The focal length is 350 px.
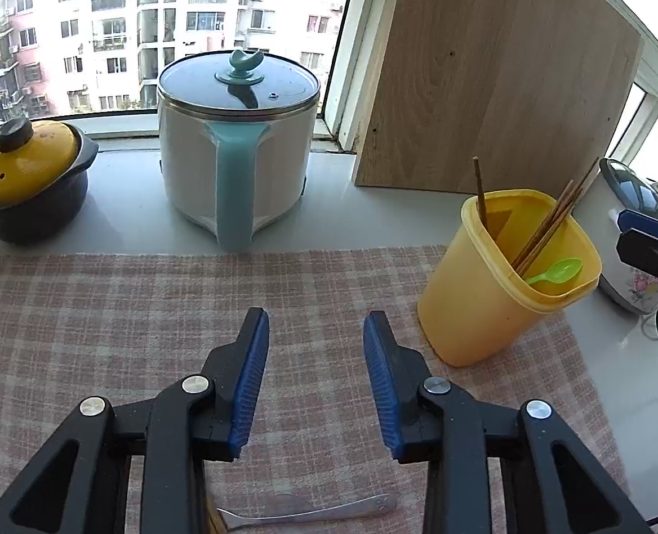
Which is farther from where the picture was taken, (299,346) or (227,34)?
(227,34)

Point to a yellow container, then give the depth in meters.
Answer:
(498,292), 0.232 meters

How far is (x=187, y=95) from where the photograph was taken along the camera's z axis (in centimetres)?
26.2

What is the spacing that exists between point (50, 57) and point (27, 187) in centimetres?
27.0

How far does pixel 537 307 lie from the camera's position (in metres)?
0.212

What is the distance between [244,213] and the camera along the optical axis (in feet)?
0.935

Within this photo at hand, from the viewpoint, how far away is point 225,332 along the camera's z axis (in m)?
0.299

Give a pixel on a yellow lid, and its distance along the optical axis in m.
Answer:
[31,186], 0.244 m

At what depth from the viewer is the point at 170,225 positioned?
36.0cm

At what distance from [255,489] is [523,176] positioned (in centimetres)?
59.4

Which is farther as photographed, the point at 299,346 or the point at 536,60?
the point at 536,60

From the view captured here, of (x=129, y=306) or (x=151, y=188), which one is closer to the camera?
(x=129, y=306)

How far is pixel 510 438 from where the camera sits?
6.7cm

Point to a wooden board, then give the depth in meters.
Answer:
(492, 61), 0.370 meters

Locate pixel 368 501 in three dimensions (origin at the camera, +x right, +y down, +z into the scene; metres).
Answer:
(0.033, 0.189, 0.231)

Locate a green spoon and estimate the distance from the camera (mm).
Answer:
(555, 273), 292 mm

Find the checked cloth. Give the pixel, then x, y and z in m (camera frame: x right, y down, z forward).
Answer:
(59,327), at (-0.250, 0.064, 0.251)

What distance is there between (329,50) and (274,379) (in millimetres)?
447

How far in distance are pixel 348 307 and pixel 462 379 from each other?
5.42 inches

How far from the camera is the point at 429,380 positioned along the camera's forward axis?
0.274 feet

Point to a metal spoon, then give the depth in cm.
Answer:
(324, 512), 22.0 cm

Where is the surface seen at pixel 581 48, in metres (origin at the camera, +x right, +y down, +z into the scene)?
(0.417, -0.334, 0.364)

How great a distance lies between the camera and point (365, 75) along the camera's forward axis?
0.410 meters
